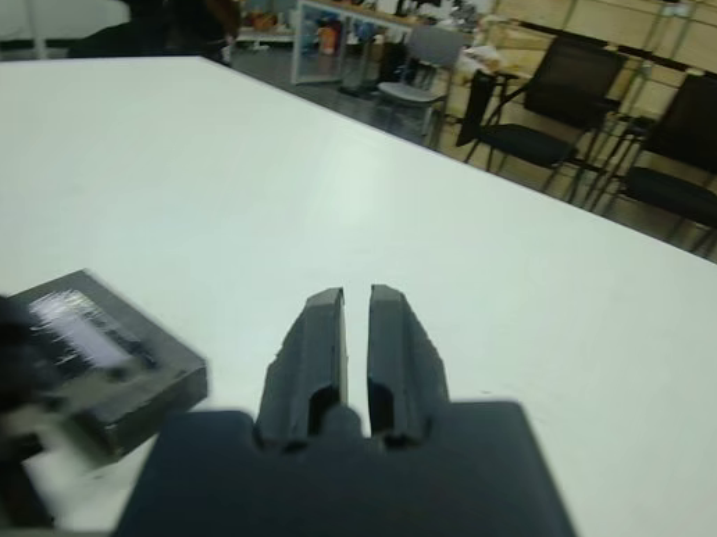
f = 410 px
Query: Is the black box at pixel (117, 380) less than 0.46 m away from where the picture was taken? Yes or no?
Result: yes
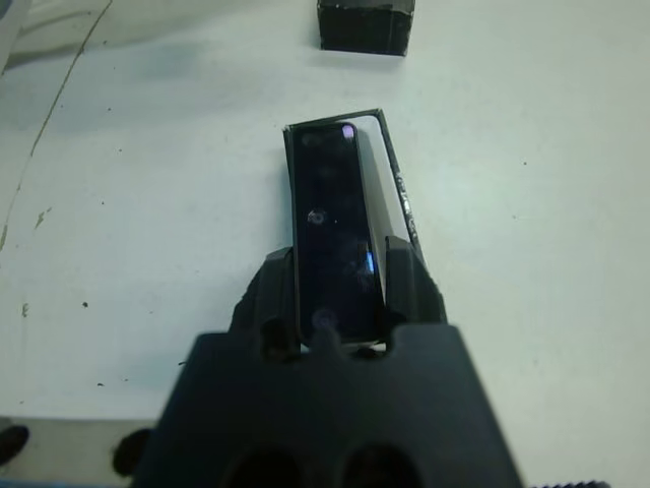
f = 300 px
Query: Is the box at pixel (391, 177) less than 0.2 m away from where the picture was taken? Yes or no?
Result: yes
